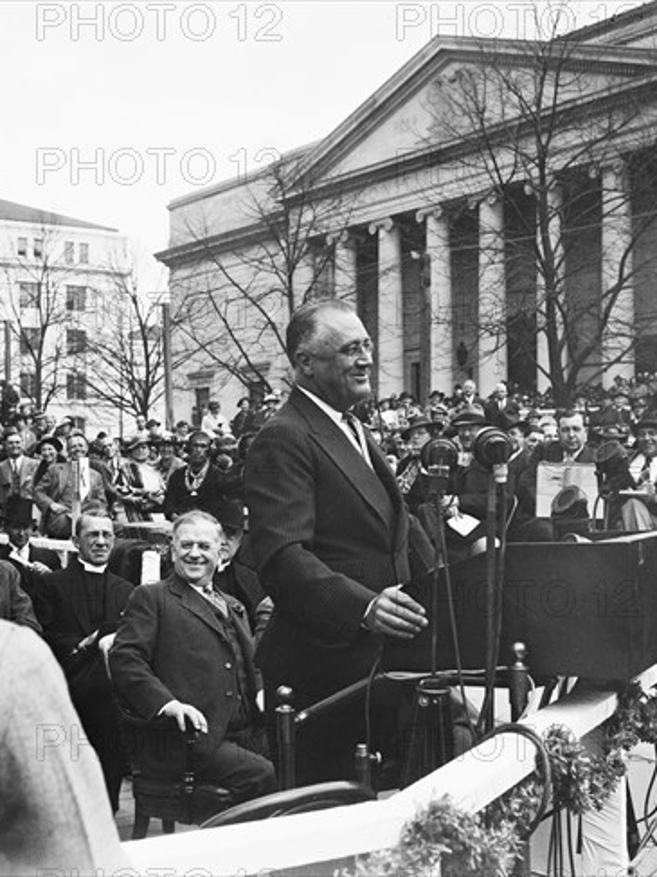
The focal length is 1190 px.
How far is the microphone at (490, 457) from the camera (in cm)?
343.0
